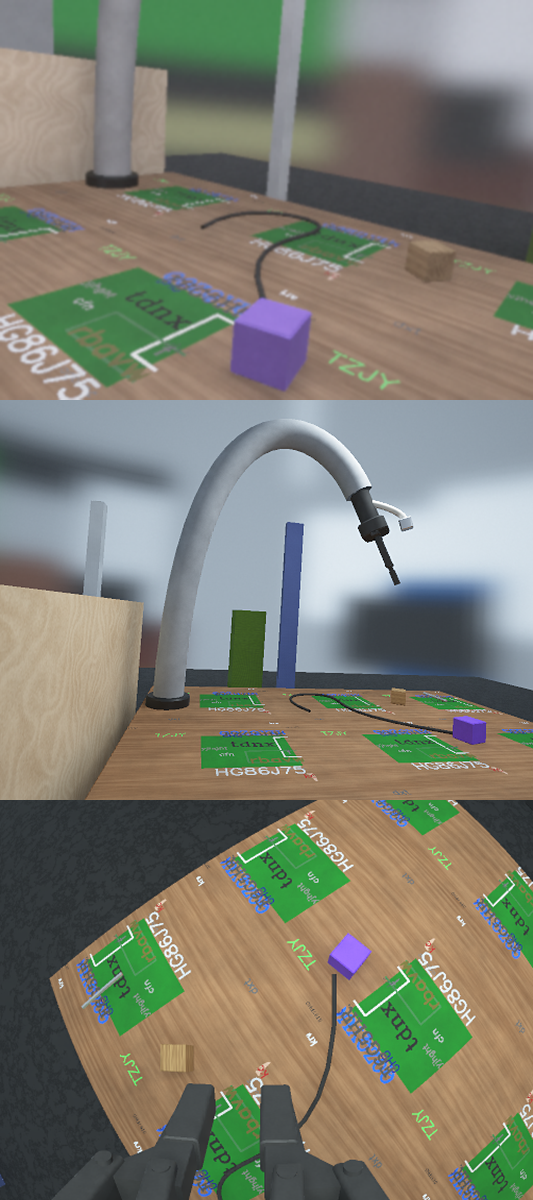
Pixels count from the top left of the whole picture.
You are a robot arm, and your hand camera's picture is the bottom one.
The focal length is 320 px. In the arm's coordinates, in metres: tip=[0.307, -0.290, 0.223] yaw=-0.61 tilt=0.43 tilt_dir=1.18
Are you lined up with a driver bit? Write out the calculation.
Driver bit: at (102, 990)
Spot straight below the gripper: (280, 1067)
Error right in the picture: about -0.257 m
Error up in the picture: about 0.100 m
Picture right, in the arm's axes = (cos(yaw), sin(yaw)) = (cos(-0.61), sin(-0.61)) = (0.820, -0.573)
Picture up, in the arm's axes = (-sin(yaw), cos(yaw)) = (0.573, 0.820)
Move = error right * picture right + error up * picture up = -0.257 * (0.820, -0.573) + 0.100 * (0.573, 0.820) = (-0.153, 0.229) m
Target = tip + move = (0.307, -0.290) + (-0.153, 0.229) = (0.154, -0.061) m
Length of the move = sqrt((-0.153)^2 + 0.229^2) = 0.275 m
Lined up (within 0.02 m)? 0.275 >= 0.02, so no
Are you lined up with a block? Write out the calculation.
Block: at (348, 956)
Spot straight below the gripper: (280, 1067)
Error right in the picture: about 0.086 m
Error up in the picture: about 0.128 m
Picture right, in the arm's axes = (cos(yaw), sin(yaw)) = (cos(-0.61), sin(-0.61)) = (0.820, -0.573)
Picture up, in the arm's axes = (-sin(yaw), cos(yaw)) = (0.573, 0.820)
Move = error right * picture right + error up * picture up = 0.086 * (0.820, -0.573) + 0.128 * (0.573, 0.820) = (0.144, 0.056) m
Target = tip + move = (0.307, -0.290) + (0.144, 0.056) = (0.451, -0.234) m
Length of the move = sqrt(0.144^2 + 0.056^2) = 0.155 m
Lined up (within 0.02 m)? 0.155 >= 0.02, so no
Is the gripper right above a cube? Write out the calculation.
Cube: at (176, 1058)
Spot straight below the gripper: (280, 1067)
Error right in the picture: about -0.122 m
Error up in the picture: about 0.010 m
Picture right, in the arm's axes = (cos(yaw), sin(yaw)) = (cos(-0.61), sin(-0.61)) = (0.820, -0.573)
Picture up, in the arm's axes = (-sin(yaw), cos(yaw)) = (0.573, 0.820)
Move = error right * picture right + error up * picture up = -0.122 * (0.820, -0.573) + 0.010 * (0.573, 0.820) = (-0.094, 0.078) m
Target = tip + move = (0.307, -0.290) + (-0.094, 0.078) = (0.213, -0.212) m
Length of the move = sqrt((-0.094)^2 + 0.078^2) = 0.122 m
Lined up (within 0.02 m)? 0.122 >= 0.02, so no
